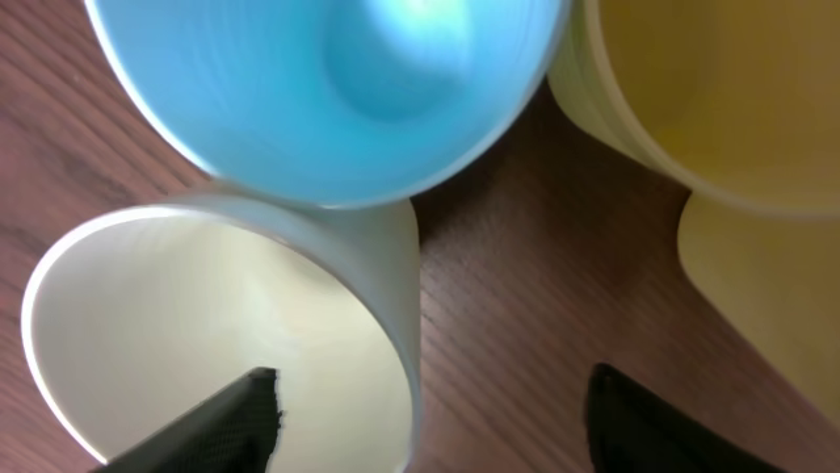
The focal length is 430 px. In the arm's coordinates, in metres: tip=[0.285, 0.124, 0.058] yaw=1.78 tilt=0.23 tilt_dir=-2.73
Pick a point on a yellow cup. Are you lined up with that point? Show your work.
Yellow cup: at (696, 80)
Going straight down, the gripper lands at: (419, 388)
Offset right in the image ≈ 0.088 m
Offset up in the image ≈ 0.074 m
Image right, in the arm's axes = (cos(yaw), sin(yaw)) = (cos(1.78), sin(1.78)) = (-0.208, 0.978)
Image up, in the arm's axes = (-sin(yaw), cos(yaw)) = (-0.978, -0.208)
Move = offset right × image right + offset up × image up = 0.088 × (-0.208, 0.978) + 0.074 × (-0.978, -0.208) = (-0.091, 0.071) m
New position = tip + move = (0.285, 0.124) + (-0.091, 0.071) = (0.194, 0.195) m
Distance to move = √((-0.091)² + 0.071²) = 0.115 m
Lined up (within 0.02 m)? 0.115 ≥ 0.02, so no
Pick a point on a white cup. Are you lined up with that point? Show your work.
White cup: at (208, 284)
Going straight down, the gripper lands at: (419, 388)
Offset right in the image ≈ -0.069 m
Offset up in the image ≈ 0.009 m
Image right, in the arm's axes = (cos(yaw), sin(yaw)) = (cos(1.78), sin(1.78)) = (-0.208, 0.978)
Image up, in the arm's axes = (-sin(yaw), cos(yaw)) = (-0.978, -0.208)
Move = offset right × image right + offset up × image up = -0.069 × (-0.208, 0.978) + 0.009 × (-0.978, -0.208) = (0.006, -0.069) m
New position = tip + move = (0.285, 0.124) + (0.006, -0.069) = (0.291, 0.055) m
Distance to move = √(0.006² + (-0.069)²) = 0.069 m
Lined up (within 0.02 m)? 0.069 ≥ 0.02, so no
